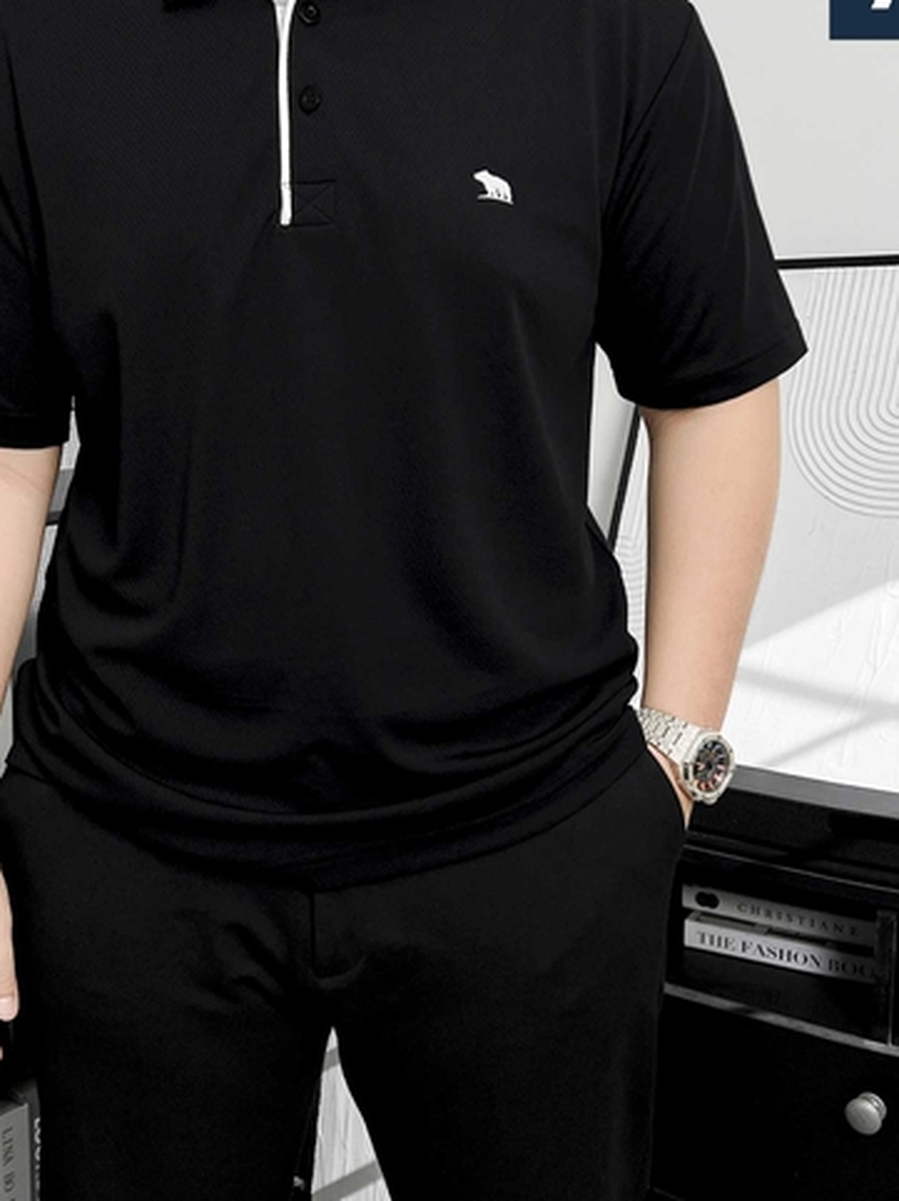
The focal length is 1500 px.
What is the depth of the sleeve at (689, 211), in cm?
101.0
